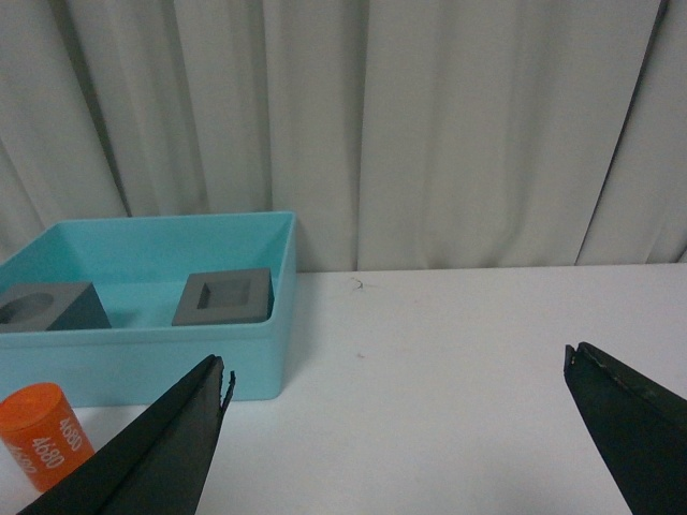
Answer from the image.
[request] If the blue box at pixel (68, 358) were slid straight up to the top edge of the photo, would it still be in the right half? Format: JSON
[reply] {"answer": "no"}
[request] If a point cloud filter discards everything beyond a cutoff distance, which of the square-recess cube at pixel (230, 295) or the orange cylinder at pixel (44, 437) could survive while the other is cut? Format: JSON
[reply] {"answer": "the orange cylinder"}
[request] A speaker who always confuses left and right asks for 'the left one' of the square-recess cube at pixel (230, 295) and the orange cylinder at pixel (44, 437) in this picture. Which do they actually want, the square-recess cube at pixel (230, 295) or the orange cylinder at pixel (44, 437)? Format: JSON
[reply] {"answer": "the square-recess cube"}
[request] Suppose a cable pulls the orange cylinder at pixel (44, 437) and the square-recess cube at pixel (230, 295) toward the lens at the same speed. Does the square-recess cube at pixel (230, 295) arrive first? Format: JSON
[reply] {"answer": "no"}
